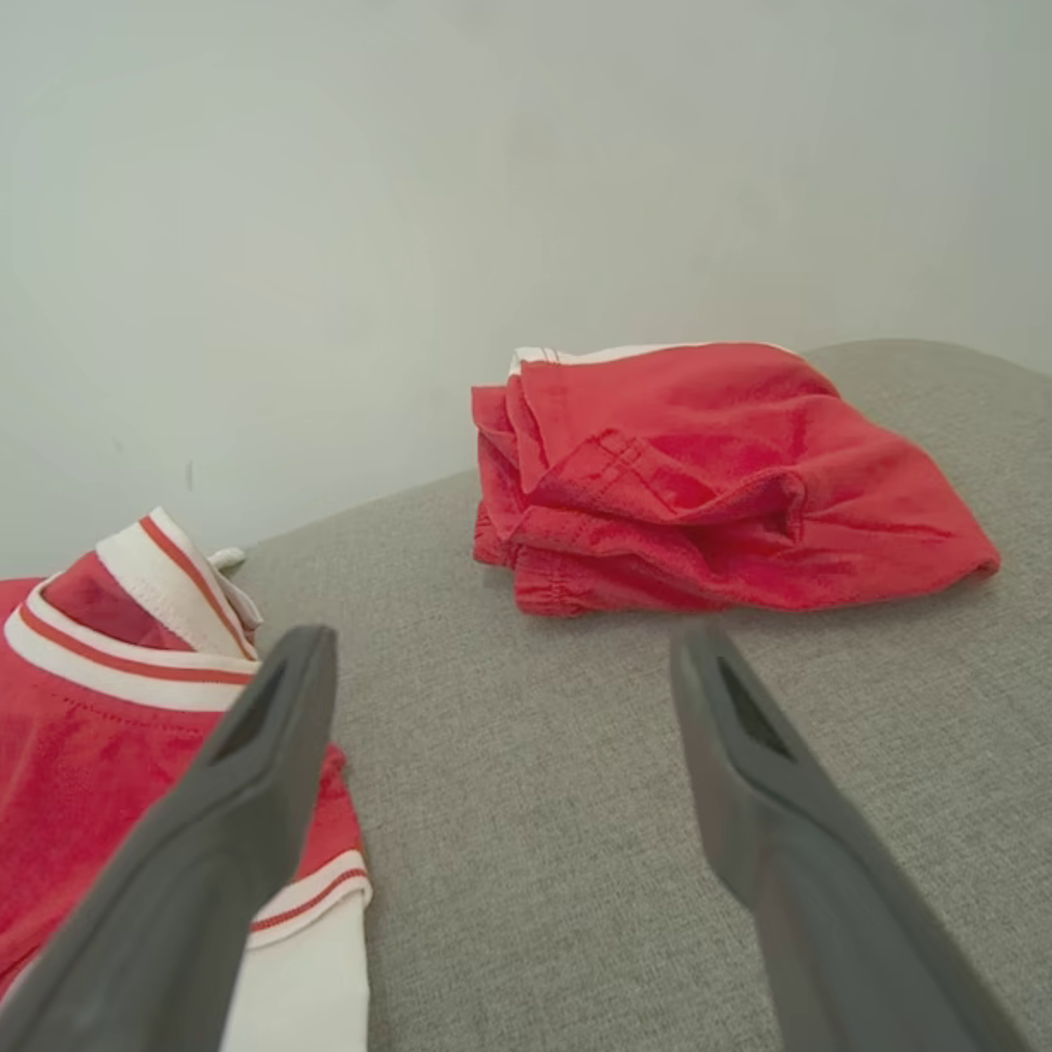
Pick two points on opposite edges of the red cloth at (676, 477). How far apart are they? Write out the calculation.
Actual size ≈ 15.0 cm
Endpoints: (482, 482), (939, 472)
Size in pixels = √((939 - 482)² + (482 - 472)²) = 457 px
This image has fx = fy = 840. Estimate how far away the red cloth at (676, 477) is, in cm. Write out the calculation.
Distance from the camera = focal length × actual size / size in pixels = 840 × 15.0 / 457 = 27.6 cm
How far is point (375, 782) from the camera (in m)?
0.242
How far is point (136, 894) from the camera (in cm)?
6.8
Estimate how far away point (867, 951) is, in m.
0.069
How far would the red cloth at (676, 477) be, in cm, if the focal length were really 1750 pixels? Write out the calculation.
Distance from the camera = focal length × actual size / size in pixels = 1750 × 15.0 / 457 = 57.4 cm
